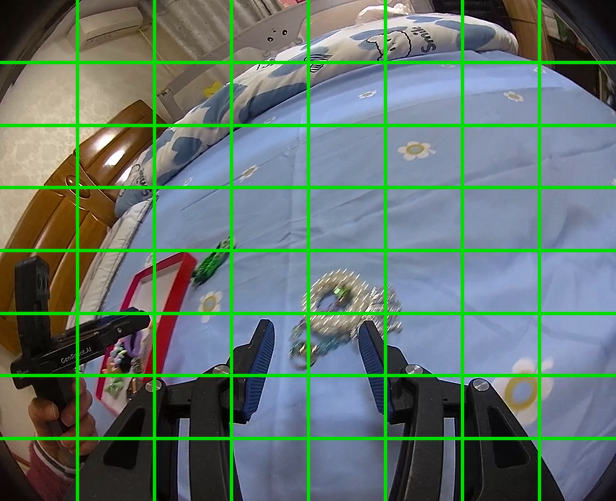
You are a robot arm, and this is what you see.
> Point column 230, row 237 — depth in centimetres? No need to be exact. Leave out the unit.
33
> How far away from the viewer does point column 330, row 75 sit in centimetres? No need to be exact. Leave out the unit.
59
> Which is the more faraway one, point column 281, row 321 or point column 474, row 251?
point column 281, row 321
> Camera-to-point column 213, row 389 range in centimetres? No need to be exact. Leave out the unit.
7
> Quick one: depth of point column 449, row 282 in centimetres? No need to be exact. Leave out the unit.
16
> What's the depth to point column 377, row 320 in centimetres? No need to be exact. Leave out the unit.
17
